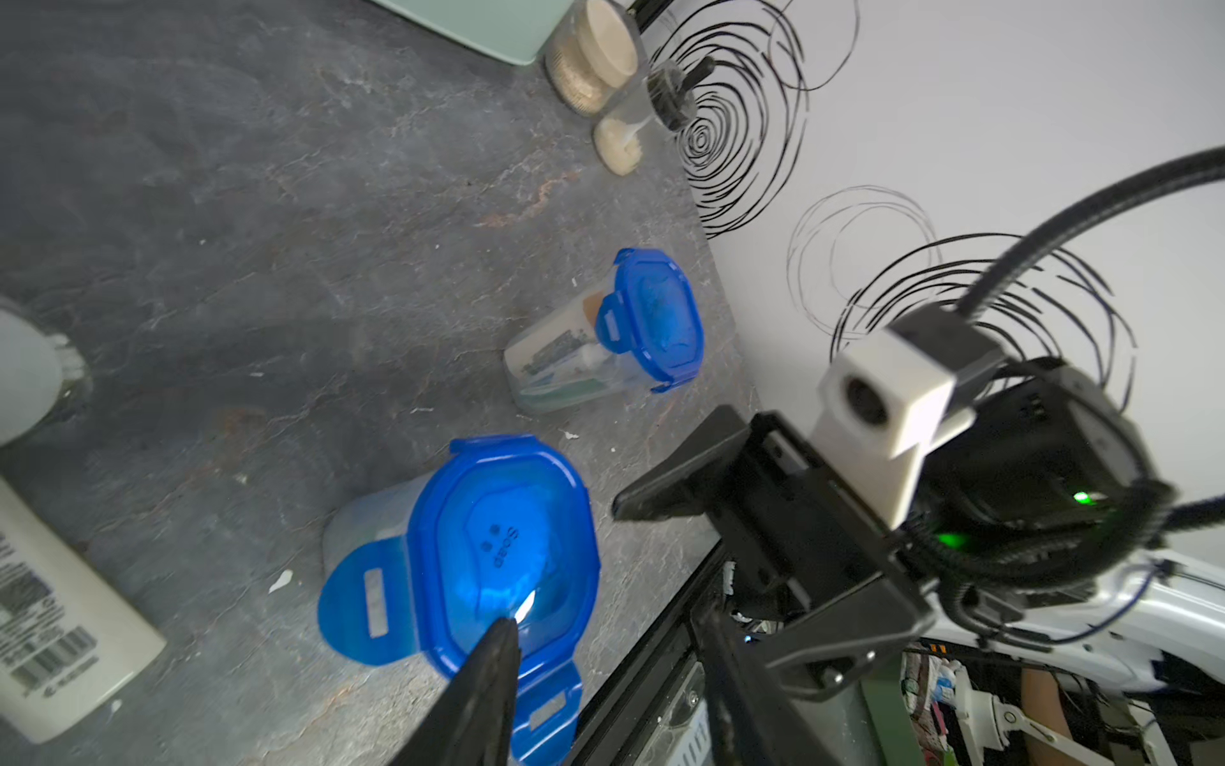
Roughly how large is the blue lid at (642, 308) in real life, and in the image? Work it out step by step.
True span ≈ 8.7 cm
Edge pixels: (623, 249), (669, 389)
Apparent span = √((669 - 623)² + (389 - 249)²) = 147 px
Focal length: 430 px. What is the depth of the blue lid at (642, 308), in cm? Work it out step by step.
Distance = focal length × true span / apparent span = 430 × 8.7 / 147 = 25.4 cm
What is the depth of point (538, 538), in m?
0.169
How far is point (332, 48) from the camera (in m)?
0.309
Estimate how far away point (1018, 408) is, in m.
0.191
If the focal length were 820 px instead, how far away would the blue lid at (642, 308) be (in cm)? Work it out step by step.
Distance = focal length × true span / apparent span = 820 × 8.7 / 147 = 48.5 cm
